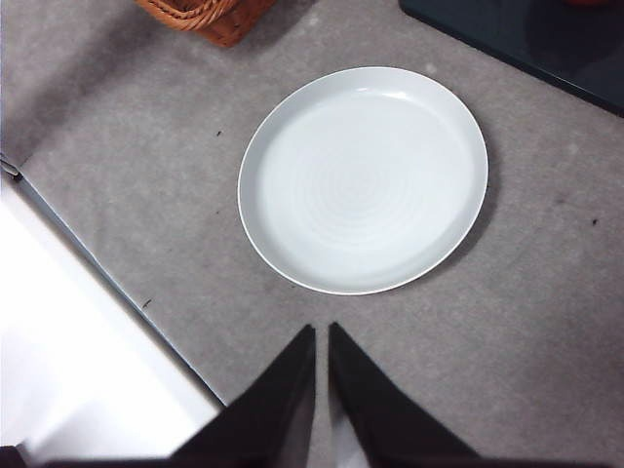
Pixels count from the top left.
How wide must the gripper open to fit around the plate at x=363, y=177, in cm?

roughly 18.4 cm

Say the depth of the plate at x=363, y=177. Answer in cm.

roughly 33.8 cm

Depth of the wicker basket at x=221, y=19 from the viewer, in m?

roughly 0.385 m

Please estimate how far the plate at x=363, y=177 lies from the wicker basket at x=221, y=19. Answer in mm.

roughly 192 mm

